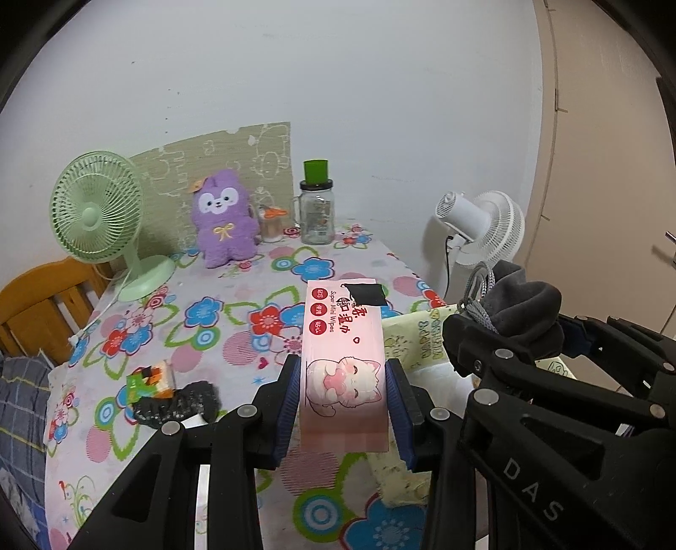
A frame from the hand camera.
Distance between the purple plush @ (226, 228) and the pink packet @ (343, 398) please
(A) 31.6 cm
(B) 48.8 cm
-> (B) 48.8 cm
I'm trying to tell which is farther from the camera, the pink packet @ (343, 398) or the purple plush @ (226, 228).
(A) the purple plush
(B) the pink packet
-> (A) the purple plush
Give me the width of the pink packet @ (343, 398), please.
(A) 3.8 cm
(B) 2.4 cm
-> (A) 3.8 cm
